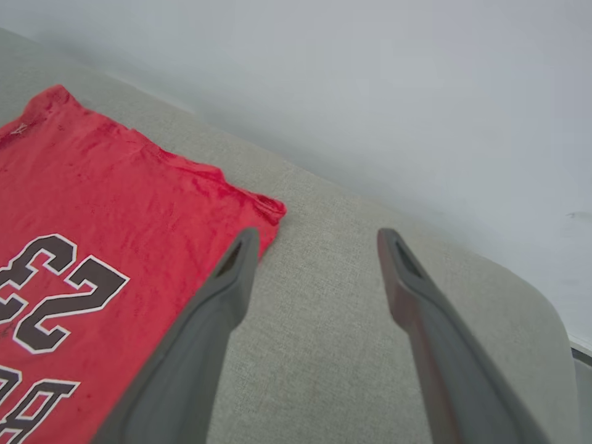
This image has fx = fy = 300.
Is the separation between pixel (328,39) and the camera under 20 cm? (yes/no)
No.
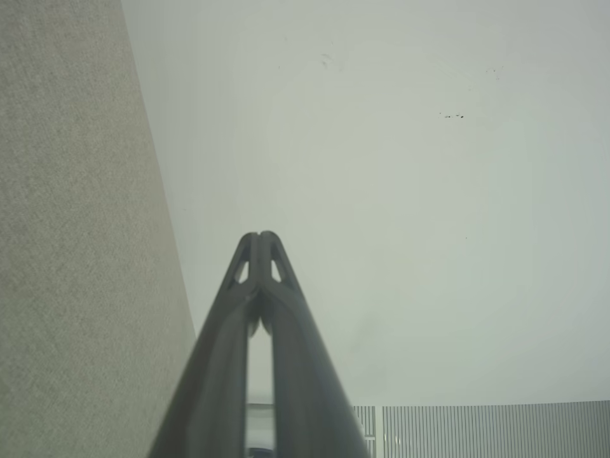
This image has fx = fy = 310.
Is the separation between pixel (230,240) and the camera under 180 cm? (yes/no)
Yes.
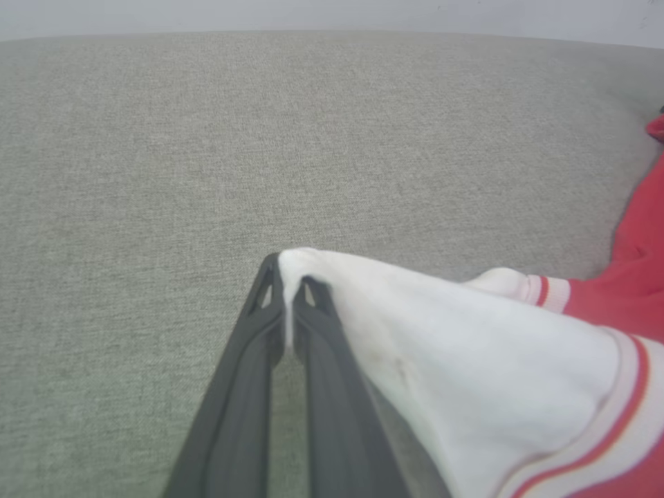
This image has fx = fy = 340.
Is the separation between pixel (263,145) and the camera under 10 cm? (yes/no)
No.
